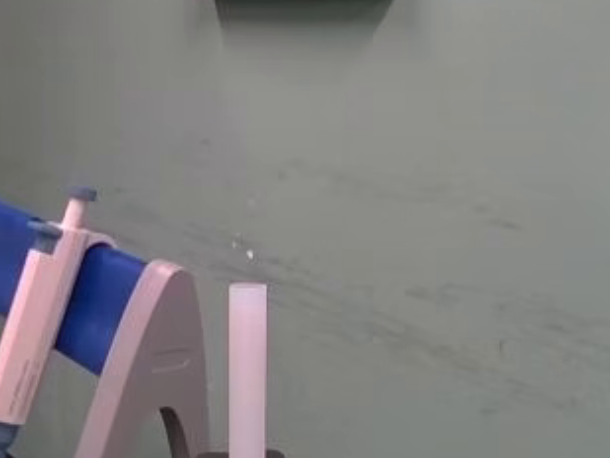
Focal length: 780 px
Is the spot at [91, 441] out past 100 centimeters from the camera? Answer yes or no.
no
The spot at [409, 127]: less than 50 centimeters from camera? Answer yes or no.
no
What's the depth to the spot at [417, 356]? No need to be exact. Use a full sentence.
The spot at [417, 356] sits 75 centimeters from the camera.
Please compute the straight-line distance between the spot at [194, 117] and the spot at [38, 308]. No need to be exact. Use a full sentence.
The distance of the spot at [194, 117] from the spot at [38, 308] is about 53 centimeters.
Depth of the spot at [269, 202] from the viewer? No need to be exact. Use a full sentence.
The distance from the camera to the spot at [269, 202] is 86 centimeters.
Not the pixel distance, the real one: how far is the spot at [409, 127] from the spot at [91, 441]? No need to be exact. Use a full sentence.
A string stretched from the spot at [409, 127] to the spot at [91, 441] would measure 45 centimeters.
What's the camera's distance to the spot at [38, 308]? No need to be exact. Use a full sentence.
The spot at [38, 308] appears at a camera distance of 44 centimeters.
